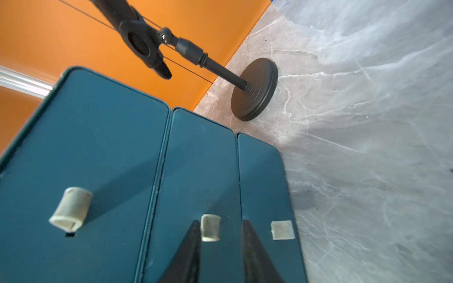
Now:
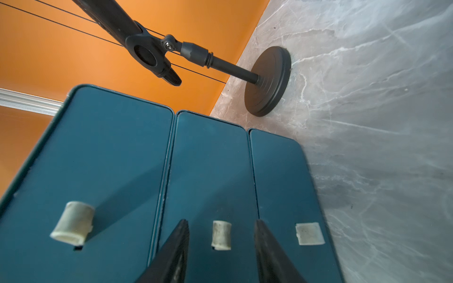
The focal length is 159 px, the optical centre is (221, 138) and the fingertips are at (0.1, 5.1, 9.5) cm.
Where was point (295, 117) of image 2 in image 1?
[277, 126]
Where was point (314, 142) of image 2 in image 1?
[292, 150]
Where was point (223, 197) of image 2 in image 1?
[212, 193]
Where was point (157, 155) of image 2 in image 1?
[152, 149]
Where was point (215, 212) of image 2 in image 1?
[204, 207]
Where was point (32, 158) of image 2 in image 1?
[21, 138]
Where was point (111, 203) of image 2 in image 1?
[106, 191]
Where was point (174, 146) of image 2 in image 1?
[169, 141]
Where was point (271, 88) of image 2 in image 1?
[258, 96]
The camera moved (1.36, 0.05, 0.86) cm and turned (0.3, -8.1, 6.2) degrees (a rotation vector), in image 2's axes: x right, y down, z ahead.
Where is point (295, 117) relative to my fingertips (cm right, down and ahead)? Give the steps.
In image 1: (277, 126)
Lens distortion: small
Without the rotation = (277, 126) rotated by (-0.3, 8.1, -6.2) degrees = (302, 118)
Shift in x = 302 − 295 = 7 px, too small to triangulate
Estimated depth ≈ 21.5 cm
Right of the camera ≈ 10.0 cm
Down from the camera ≈ -2.6 cm
From the fingertips = (right, down, depth) − fingertips = (10.0, -2.6, 21.5) − (0.1, 5.1, 9.5) = (9.9, -7.7, 12.0) cm
Is that point where the fingertips would close? no
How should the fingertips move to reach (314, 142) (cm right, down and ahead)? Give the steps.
In image 1: (292, 150)
Lens distortion: small
Without the rotation = (292, 150) rotated by (-0.3, 8.1, -6.2) degrees = (322, 142)
Shift in x = 322 − 314 = 8 px, too small to triangulate
Estimated depth ≈ 18.0 cm
Right of the camera = (x − centre x) × depth / focal length = (314 − 221) × 18.0 / 159 = 10.5 cm
Down from the camera = (y − centre y) × depth / focal length = (142 − 138) × 18.0 / 159 = 0.5 cm
From the fingertips = (right, down, depth) − fingertips = (10.5, 0.5, 18.0) − (0.1, 5.1, 9.5) = (10.4, -4.6, 8.5) cm
Is that point where the fingertips would close? no
